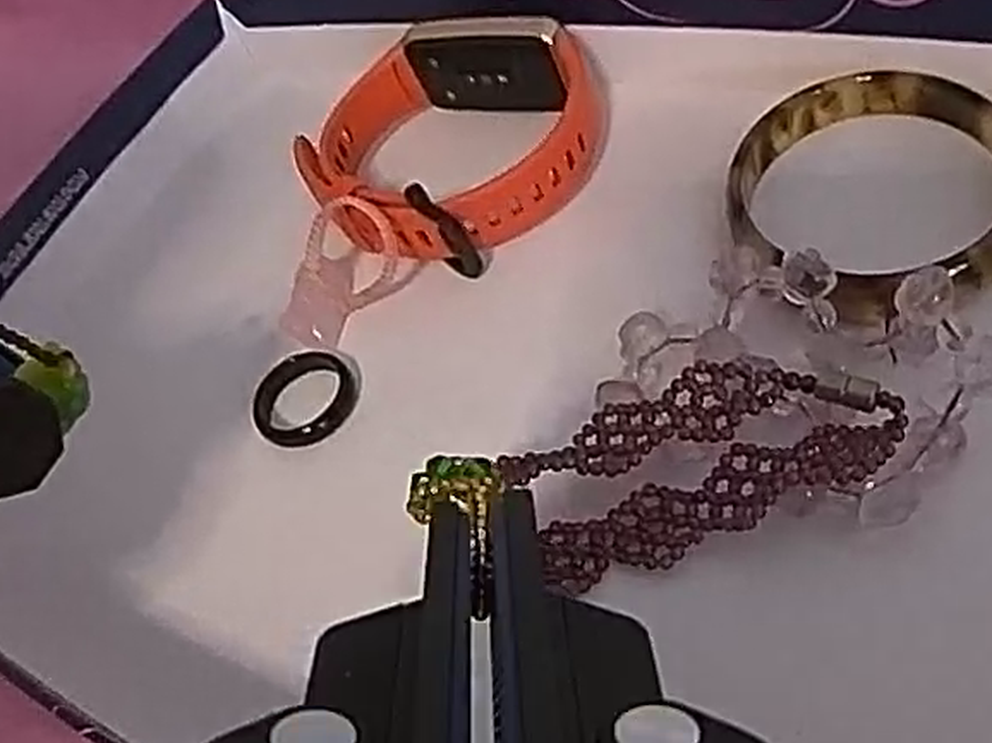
would the orange watch near (x=526, y=66) be more than 5cm across
(yes/no)
Answer:
Yes
